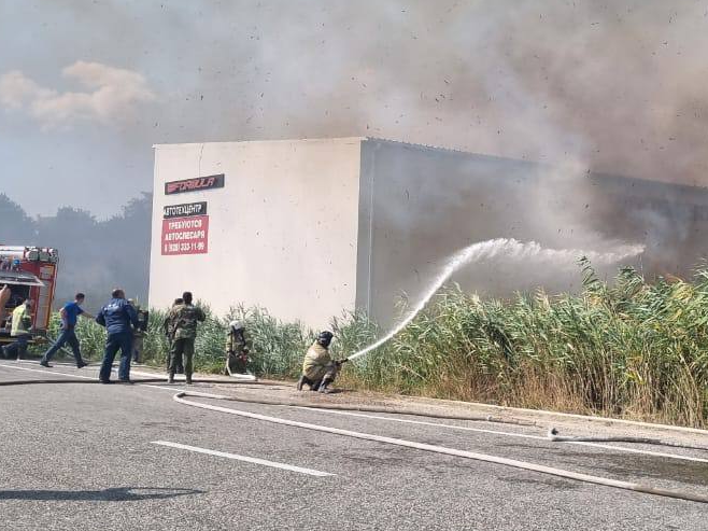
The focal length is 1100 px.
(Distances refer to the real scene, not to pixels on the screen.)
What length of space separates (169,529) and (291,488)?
1414mm

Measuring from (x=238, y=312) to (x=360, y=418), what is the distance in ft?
32.4

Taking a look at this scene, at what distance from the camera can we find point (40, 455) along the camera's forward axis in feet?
30.0

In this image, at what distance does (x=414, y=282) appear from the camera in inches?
816

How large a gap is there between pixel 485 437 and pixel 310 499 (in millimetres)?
4267

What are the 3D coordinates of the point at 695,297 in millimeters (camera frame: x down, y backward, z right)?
(401, -13092, 4146)

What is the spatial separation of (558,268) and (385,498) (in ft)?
49.5

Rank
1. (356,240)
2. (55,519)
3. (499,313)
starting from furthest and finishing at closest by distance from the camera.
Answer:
(356,240) > (499,313) > (55,519)

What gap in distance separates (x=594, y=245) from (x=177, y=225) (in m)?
9.10

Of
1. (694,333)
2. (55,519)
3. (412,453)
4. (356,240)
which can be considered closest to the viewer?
(55,519)

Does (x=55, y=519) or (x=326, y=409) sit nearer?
(x=55, y=519)

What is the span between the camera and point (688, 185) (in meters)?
23.6

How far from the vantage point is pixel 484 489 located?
7.67m

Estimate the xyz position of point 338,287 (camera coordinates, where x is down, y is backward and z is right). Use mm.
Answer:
(397, -20676, -272)

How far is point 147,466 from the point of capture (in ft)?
28.1

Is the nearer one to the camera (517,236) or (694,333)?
(694,333)

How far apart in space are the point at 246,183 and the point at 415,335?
23.1 feet

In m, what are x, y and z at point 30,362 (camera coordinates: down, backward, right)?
(1.98, -23.84, -6.60)

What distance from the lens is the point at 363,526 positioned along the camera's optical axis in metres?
6.36

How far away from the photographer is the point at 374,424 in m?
12.1

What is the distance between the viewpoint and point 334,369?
16.6 m

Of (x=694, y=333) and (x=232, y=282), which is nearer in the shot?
(x=694, y=333)

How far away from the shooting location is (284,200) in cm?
2206
